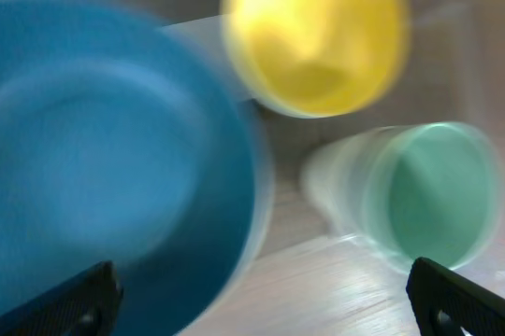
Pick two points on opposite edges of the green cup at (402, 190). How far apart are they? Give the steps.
Actual size ≈ 7.1 cm
Edges: (398, 127), (409, 267)
Size in pixels = √((409 - 398)² + (267 - 127)²) = 140 px
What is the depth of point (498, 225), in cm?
33.1
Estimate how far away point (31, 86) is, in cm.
18.5
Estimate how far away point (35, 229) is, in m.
0.200
